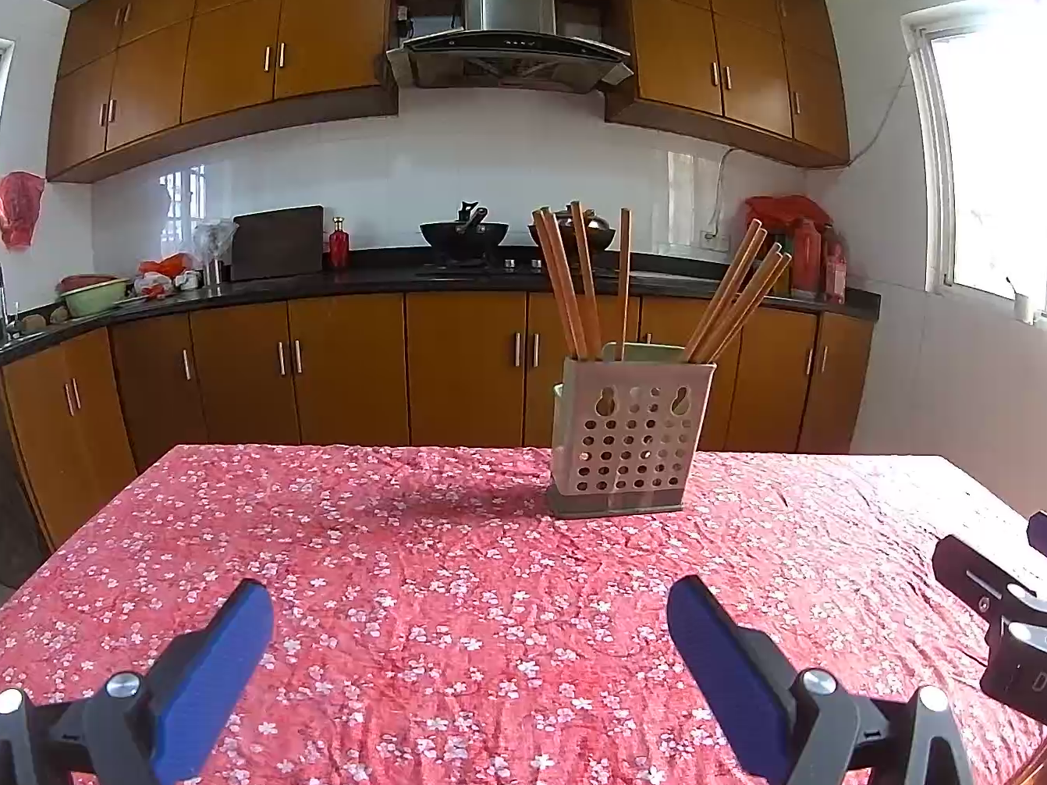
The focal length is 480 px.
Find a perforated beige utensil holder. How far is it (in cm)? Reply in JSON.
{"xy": [627, 422], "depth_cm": 38.8}
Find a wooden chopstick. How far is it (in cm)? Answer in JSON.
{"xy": [753, 239], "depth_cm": 29.0}
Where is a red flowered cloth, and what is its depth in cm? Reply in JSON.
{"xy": [471, 742], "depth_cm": 21.4}
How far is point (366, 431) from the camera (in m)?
1.599
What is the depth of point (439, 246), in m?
1.587
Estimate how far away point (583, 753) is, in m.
0.205
